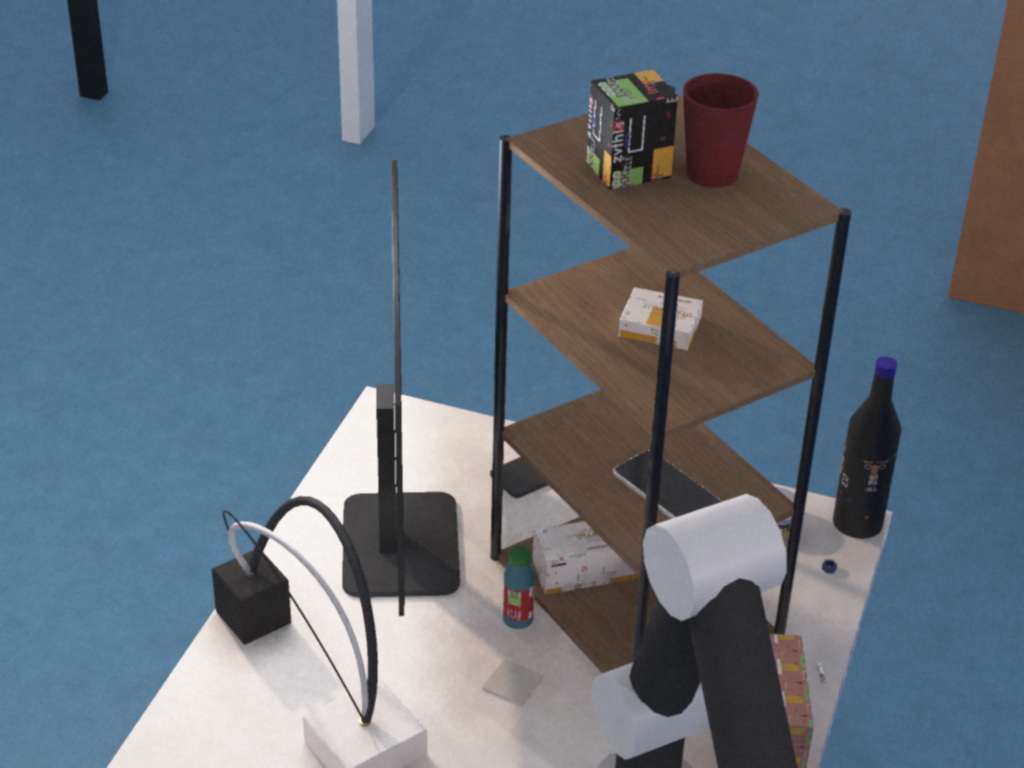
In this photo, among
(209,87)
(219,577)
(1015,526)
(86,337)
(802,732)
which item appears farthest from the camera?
(209,87)

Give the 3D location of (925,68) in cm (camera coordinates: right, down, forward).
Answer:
(130.8, -99.8, 596.4)

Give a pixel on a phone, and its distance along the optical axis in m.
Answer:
(673, 486), 2.518 m

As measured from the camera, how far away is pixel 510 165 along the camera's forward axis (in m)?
2.35

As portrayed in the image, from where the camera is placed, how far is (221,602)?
262.7 cm

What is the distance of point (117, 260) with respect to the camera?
5004 mm

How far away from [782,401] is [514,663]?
2129mm

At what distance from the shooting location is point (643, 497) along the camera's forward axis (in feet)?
8.23

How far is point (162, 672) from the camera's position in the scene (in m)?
3.83

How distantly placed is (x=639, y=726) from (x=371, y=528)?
2.294ft

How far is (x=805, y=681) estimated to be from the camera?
7.557ft

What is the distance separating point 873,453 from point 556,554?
0.48m

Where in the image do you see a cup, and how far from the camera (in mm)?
(717, 126), 2192 mm

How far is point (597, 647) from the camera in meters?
2.61

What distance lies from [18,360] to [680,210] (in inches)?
111.00

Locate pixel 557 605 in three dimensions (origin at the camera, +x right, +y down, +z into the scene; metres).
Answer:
(0.065, 0.314, 2.675)

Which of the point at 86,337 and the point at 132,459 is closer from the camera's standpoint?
the point at 132,459

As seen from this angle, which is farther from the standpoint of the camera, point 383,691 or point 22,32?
point 22,32

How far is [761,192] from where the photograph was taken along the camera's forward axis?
224.9 cm
